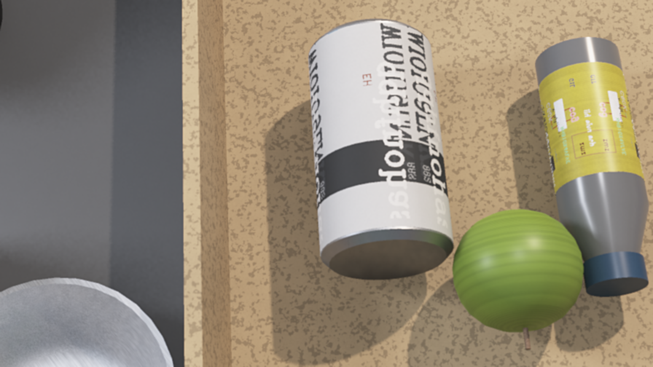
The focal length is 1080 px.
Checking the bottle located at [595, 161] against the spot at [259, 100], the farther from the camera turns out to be the spot at [259, 100].
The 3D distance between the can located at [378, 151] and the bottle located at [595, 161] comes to 108 millimetres.
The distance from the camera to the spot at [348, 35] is 549 millimetres.
